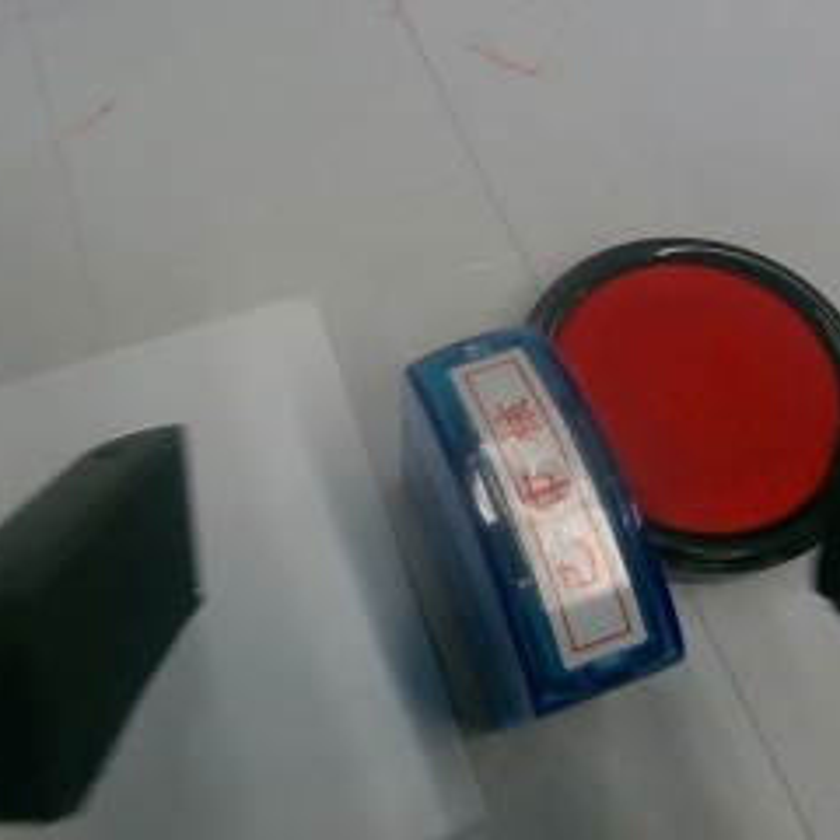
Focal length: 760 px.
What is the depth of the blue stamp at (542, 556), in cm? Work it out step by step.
True span ≈ 4.5 cm
Edge pixels: (469, 341), (590, 696)
Apparent span = √((590 - 469)² + (696 - 341)²) = 375 px
Distance from the camera = focal length · true span / apparent span = 760 · 4.5 / 375 = 9.1 cm
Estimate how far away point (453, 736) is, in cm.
13.2
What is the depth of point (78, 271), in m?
0.167
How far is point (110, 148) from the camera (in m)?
0.179
